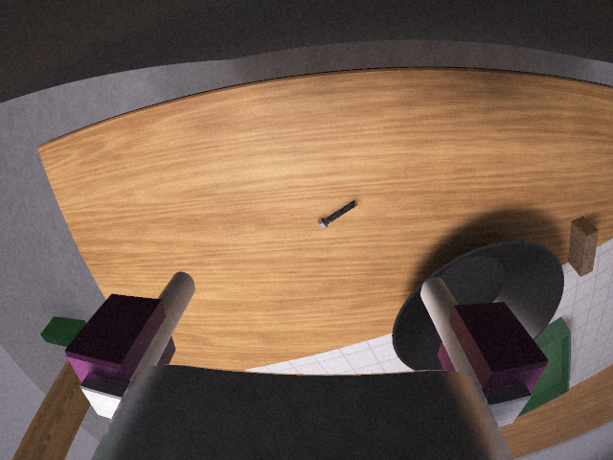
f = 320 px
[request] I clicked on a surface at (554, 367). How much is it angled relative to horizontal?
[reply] About 0°
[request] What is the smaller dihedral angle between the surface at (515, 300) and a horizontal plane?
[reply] About 45°
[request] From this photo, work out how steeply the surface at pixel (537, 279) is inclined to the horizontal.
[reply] About 46°
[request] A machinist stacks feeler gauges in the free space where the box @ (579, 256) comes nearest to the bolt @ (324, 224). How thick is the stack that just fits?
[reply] About 244 mm
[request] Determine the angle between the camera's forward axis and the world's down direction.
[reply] About 31°
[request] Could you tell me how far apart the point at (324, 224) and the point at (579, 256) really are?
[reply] About 287 mm
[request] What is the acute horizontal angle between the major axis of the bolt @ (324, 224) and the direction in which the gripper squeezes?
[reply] About 39°
